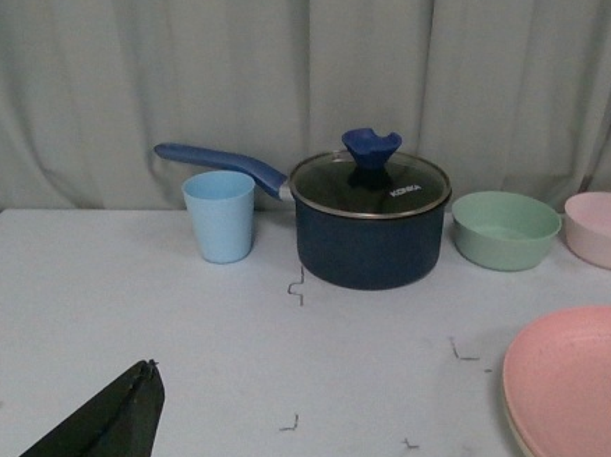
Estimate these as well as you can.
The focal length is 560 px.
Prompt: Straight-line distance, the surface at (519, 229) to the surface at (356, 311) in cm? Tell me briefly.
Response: Estimated: 24.4 cm.

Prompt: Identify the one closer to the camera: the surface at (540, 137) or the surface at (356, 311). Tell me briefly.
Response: The surface at (356, 311), it seems.

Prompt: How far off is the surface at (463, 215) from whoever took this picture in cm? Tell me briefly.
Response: About 65.4 cm.

